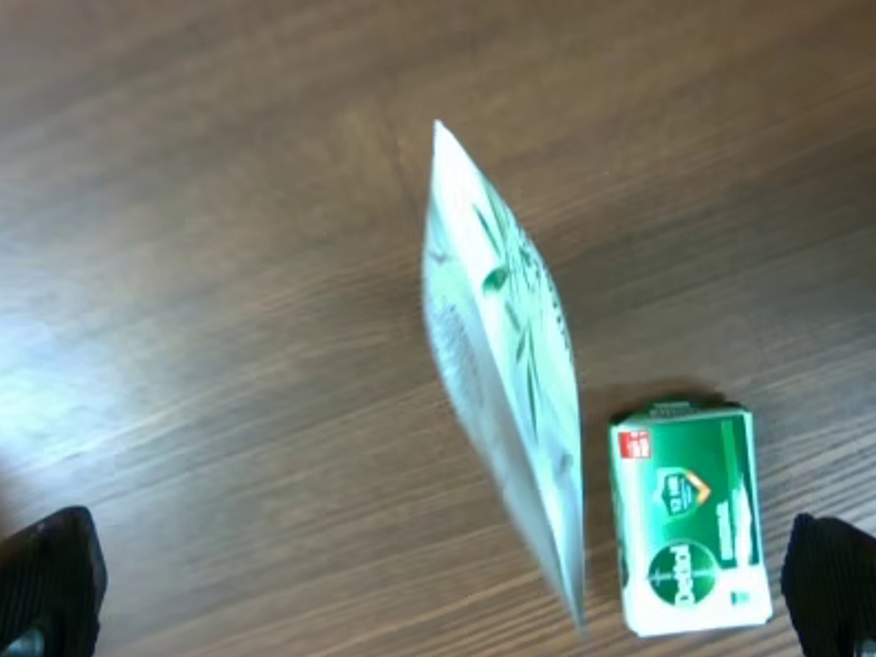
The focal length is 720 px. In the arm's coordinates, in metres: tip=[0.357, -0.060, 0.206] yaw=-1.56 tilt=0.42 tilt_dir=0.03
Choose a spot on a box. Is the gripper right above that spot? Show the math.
Box: pixel (680, 442)
Spot straight below the gripper: (466, 361)
Offset right in the image ≈ 0.087 m
Offset up in the image ≈ -0.028 m
Image right, in the arm's axes = (cos(yaw), sin(yaw)) = (cos(-1.56), sin(-1.56)) = (0.011, -1.000)
Image up, in the arm's axes = (-sin(yaw), cos(yaw)) = (1.000, 0.011)
Move = offset right × image right + offset up × image up = 0.087 × (0.011, -1.000) + (-0.028) × (1.000, 0.011) = (-0.027, -0.087) m
Goal = tip + move = (0.357, -0.060) + (-0.027, -0.087) = (0.330, -0.147) m
Distance to move = √((-0.027)² + (-0.087)²) = 0.091 m
Lined up (within 0.02 m)? 0.091 ≥ 0.02, so no
